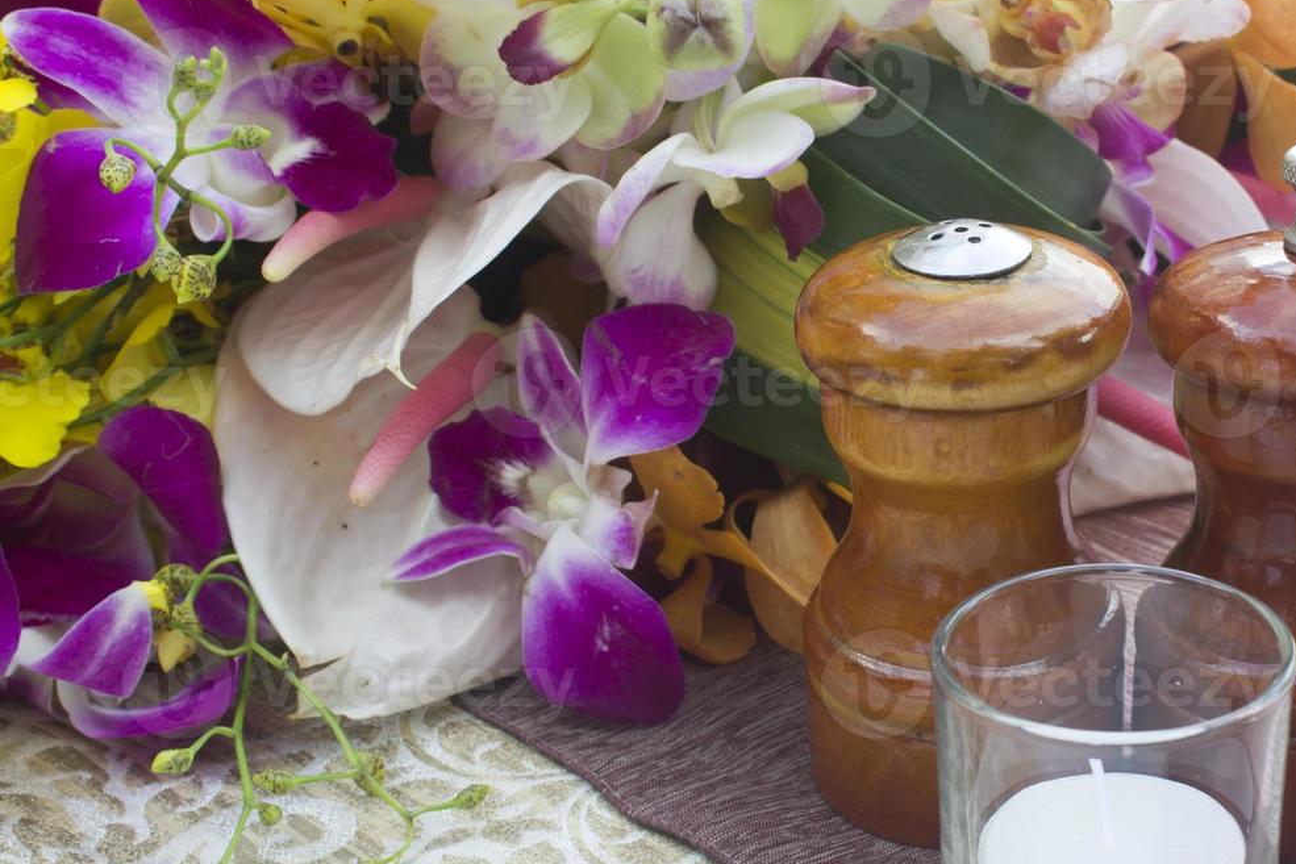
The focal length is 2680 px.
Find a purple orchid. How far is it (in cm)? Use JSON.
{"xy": [580, 497], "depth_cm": 44.5}
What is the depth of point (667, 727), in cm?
44.8
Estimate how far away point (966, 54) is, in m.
0.469
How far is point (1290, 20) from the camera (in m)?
0.503
